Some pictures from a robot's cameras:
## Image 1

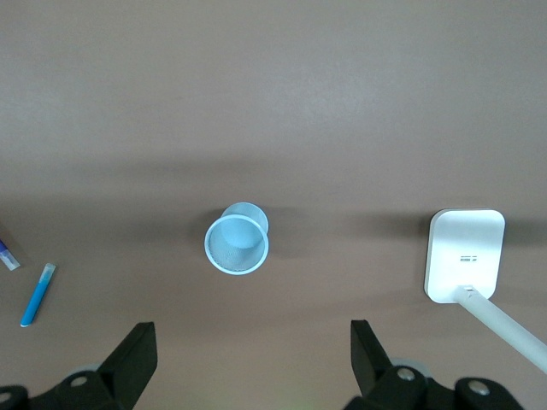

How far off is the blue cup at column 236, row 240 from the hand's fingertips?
391 mm.
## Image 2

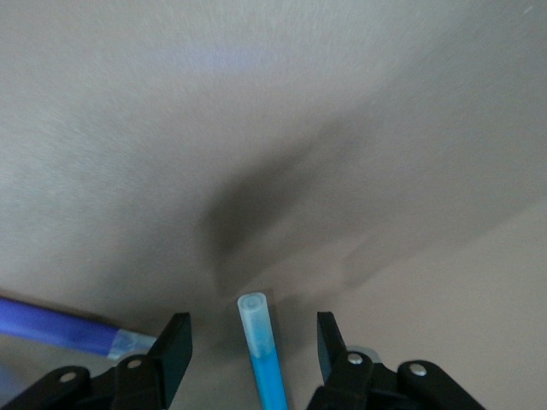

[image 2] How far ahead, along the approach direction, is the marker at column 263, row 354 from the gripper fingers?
16 mm.
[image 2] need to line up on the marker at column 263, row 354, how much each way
4 mm right, 24 mm down.
